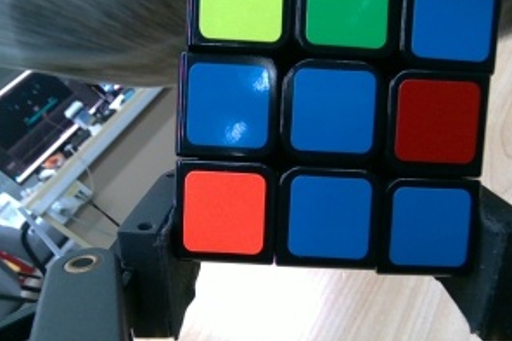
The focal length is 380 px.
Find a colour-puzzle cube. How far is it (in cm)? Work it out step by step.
Position in the image: (336, 66)
Edges: (179, 107), (482, 128)
Span in pixels = sqrt((482 - 179)^2 + (128 - 107)^2) = 304 px
Real span: about 6.2 cm
Depth = focal length * real span / span in pixels = 380 * 6.2 / 304 = 7.8 cm
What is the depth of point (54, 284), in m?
0.065
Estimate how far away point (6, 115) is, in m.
1.636
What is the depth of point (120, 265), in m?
0.073
